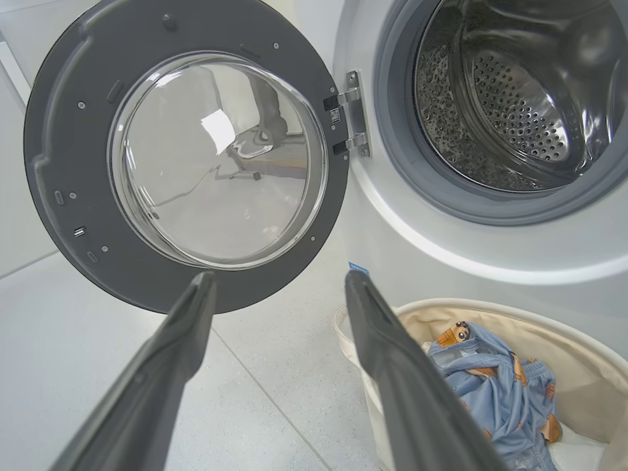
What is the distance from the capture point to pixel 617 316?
391 millimetres

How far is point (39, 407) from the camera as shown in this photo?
29.78 inches

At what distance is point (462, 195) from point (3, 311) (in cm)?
187.6

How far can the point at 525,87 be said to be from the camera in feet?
2.270

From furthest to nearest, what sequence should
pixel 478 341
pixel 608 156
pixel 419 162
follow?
pixel 419 162, pixel 478 341, pixel 608 156

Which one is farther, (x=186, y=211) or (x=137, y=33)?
(x=186, y=211)

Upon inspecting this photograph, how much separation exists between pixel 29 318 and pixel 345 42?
60.82 inches

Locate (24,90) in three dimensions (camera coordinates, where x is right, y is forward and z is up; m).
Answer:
(-1.419, 1.395, 0.715)

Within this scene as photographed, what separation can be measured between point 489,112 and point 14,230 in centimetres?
214.6

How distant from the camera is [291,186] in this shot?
1.710 ft

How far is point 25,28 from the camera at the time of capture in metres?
1.330

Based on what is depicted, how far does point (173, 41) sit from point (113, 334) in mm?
947

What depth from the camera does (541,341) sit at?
0.459 metres

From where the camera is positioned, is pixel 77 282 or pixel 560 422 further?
pixel 77 282

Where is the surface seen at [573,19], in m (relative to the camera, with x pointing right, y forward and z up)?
(0.427, 0.548, 0.357)

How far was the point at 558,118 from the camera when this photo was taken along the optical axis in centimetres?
68.3

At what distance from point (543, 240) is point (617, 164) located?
0.417 feet

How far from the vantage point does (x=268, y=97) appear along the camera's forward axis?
0.455 meters

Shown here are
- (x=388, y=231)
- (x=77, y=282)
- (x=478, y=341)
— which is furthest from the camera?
(x=77, y=282)

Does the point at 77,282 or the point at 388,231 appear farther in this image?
the point at 77,282

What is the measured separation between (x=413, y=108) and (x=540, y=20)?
12.08 inches

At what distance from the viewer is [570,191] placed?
382 mm

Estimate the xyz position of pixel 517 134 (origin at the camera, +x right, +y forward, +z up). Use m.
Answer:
(0.435, 0.731, 0.219)
